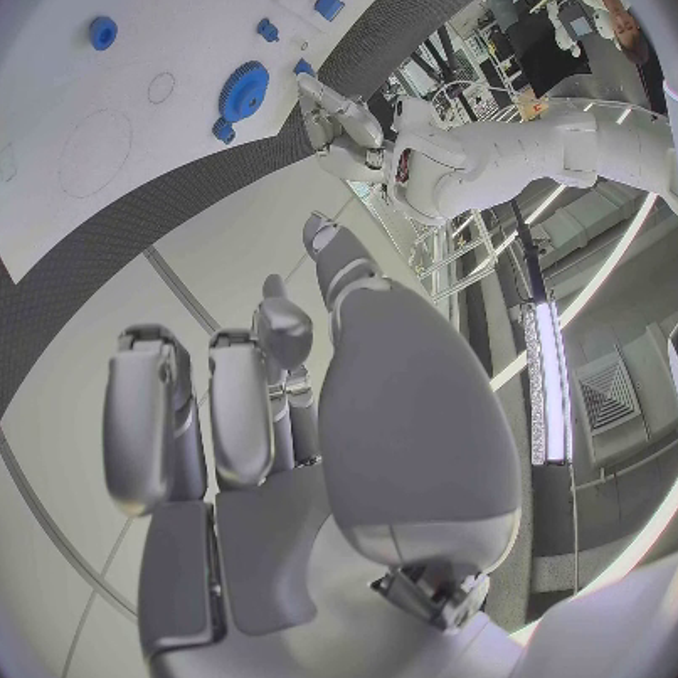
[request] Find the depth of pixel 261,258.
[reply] Roughly 98.3 centimeters
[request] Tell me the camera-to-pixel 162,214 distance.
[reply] Roughly 22.9 centimeters
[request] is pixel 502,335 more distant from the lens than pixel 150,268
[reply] Yes
